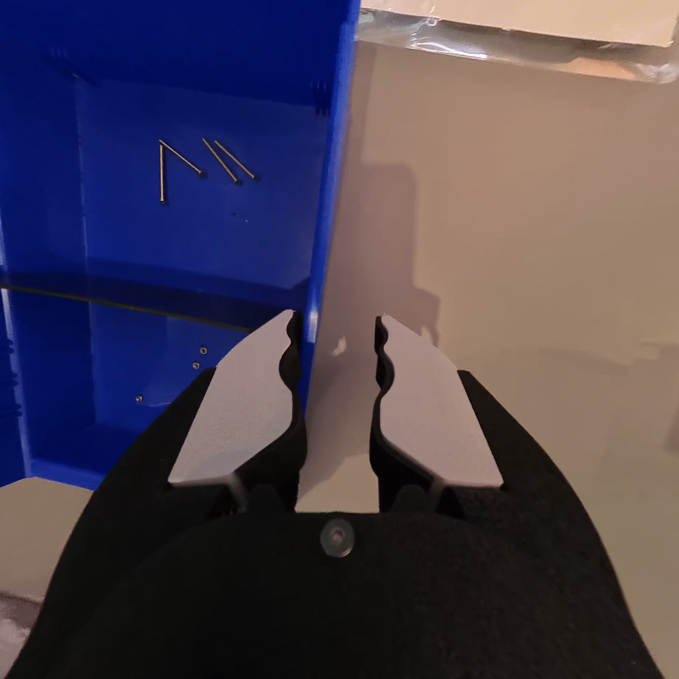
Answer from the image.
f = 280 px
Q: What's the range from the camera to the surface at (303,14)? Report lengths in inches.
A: 5 in
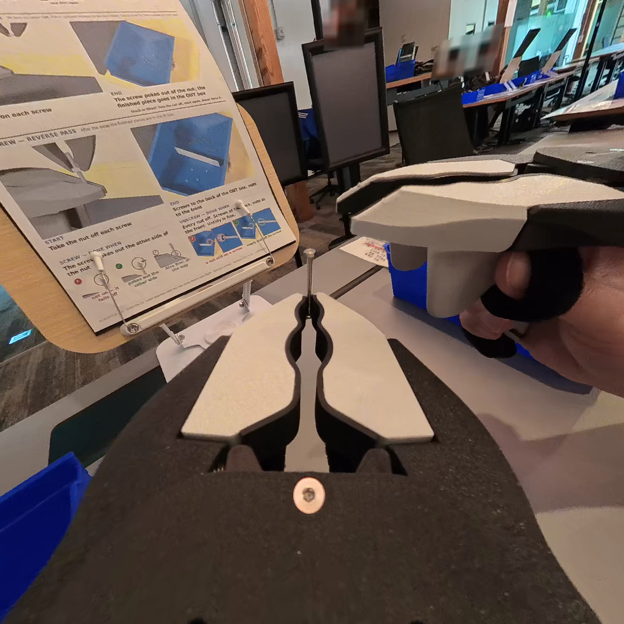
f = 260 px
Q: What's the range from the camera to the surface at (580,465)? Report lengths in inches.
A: 9 in
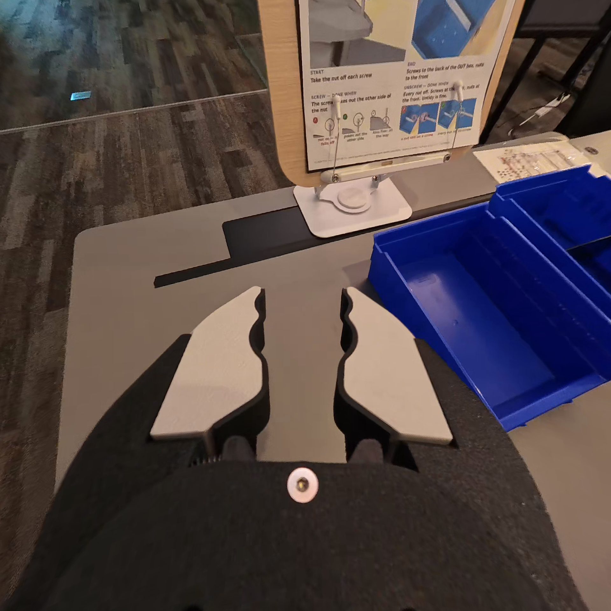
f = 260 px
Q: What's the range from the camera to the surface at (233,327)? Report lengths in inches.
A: 4 in
